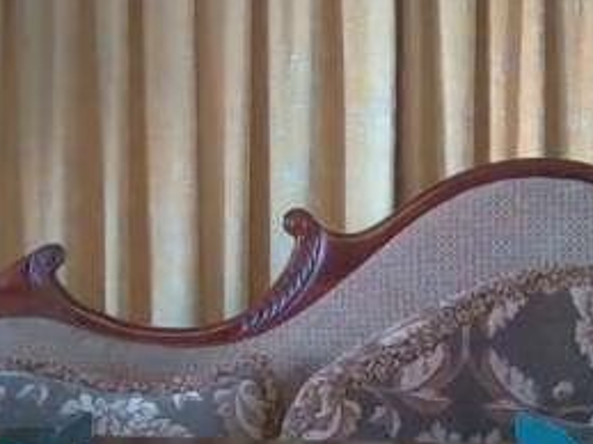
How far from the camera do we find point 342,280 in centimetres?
197.3

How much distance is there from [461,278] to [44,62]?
1.36 meters

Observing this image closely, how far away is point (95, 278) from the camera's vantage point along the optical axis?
99.93 inches

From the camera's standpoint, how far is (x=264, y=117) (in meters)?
2.50

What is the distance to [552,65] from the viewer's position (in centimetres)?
250.4

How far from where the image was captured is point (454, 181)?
1974 mm

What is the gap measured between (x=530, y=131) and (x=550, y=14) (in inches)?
12.86

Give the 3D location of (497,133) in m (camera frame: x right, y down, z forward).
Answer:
(0.561, -0.247, 2.527)

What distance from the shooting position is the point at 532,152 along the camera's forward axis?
2.49 meters

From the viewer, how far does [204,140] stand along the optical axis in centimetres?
250.1

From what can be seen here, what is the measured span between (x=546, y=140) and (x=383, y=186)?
47.9 cm

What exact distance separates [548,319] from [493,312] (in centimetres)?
9.9

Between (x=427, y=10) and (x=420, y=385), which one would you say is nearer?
(x=420, y=385)

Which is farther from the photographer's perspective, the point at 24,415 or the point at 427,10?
the point at 427,10

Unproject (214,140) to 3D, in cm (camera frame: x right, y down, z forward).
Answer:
(-23.1, -22.8, 250.1)

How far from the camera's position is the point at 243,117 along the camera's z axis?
249.8 cm

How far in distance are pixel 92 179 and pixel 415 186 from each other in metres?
0.91

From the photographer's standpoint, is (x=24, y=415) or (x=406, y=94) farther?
(x=406, y=94)

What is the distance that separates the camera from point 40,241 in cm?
253.2

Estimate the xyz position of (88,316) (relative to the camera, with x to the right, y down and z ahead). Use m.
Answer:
(-0.467, 0.213, 1.995)
